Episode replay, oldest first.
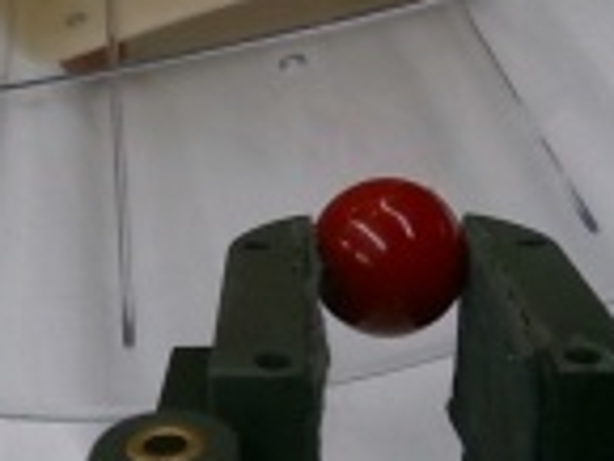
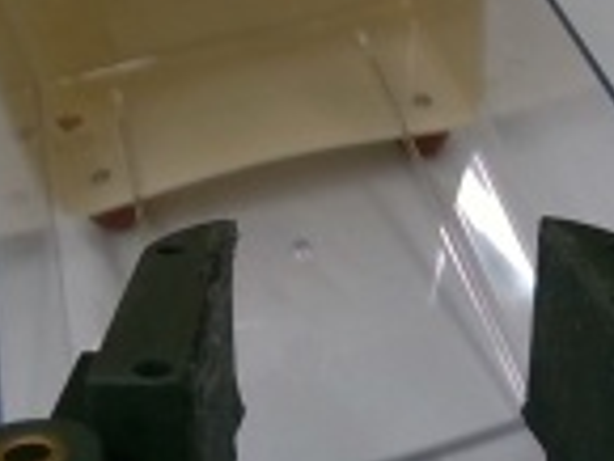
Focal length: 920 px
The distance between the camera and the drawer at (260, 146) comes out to two hundred sixty millimetres.
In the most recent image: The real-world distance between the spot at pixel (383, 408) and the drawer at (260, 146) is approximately eighty-seven millimetres.
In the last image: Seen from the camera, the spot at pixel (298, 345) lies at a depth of two hundred twenty-eight millimetres.
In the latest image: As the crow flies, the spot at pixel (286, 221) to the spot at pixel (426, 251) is forty-one millimetres.
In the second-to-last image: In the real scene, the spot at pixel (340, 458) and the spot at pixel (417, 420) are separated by fourteen millimetres, point to point.
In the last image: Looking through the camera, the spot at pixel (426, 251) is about two hundred forty-six millimetres away.
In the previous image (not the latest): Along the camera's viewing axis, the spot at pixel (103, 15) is two hundred thirty millimetres out.
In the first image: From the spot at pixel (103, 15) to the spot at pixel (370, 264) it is one hundred fifty-six millimetres.
